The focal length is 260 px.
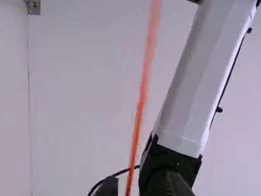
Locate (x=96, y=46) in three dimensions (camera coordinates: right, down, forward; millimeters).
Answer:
(-102, -159, 794)

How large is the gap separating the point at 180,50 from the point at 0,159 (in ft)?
1.944

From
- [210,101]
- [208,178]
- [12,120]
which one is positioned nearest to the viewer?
[210,101]

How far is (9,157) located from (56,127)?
0.546 ft

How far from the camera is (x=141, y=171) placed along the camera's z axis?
0.275 m

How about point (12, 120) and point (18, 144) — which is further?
point (18, 144)

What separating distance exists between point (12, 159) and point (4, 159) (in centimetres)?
4.9

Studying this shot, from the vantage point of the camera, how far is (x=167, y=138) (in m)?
0.273

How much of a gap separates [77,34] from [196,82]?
0.600 meters

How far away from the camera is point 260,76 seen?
0.777 m

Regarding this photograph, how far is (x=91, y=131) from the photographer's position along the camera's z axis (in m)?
0.843

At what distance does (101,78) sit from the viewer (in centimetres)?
81.0

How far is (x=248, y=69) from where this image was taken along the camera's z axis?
0.776 metres

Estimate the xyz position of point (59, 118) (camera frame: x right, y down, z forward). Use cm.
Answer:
(-22.9, 6.5, 83.9)

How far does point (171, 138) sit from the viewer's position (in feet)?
0.893

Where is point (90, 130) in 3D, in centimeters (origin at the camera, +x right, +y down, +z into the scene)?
(-12.9, 10.4, 84.2)

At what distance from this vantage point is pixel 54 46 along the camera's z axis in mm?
800

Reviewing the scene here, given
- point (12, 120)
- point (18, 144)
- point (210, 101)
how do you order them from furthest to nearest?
point (18, 144)
point (12, 120)
point (210, 101)

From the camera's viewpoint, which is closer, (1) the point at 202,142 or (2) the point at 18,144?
(1) the point at 202,142

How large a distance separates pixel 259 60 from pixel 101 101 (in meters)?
0.509

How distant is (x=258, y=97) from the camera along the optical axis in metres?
0.788

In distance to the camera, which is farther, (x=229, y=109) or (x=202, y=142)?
(x=229, y=109)

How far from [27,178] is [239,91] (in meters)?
0.739
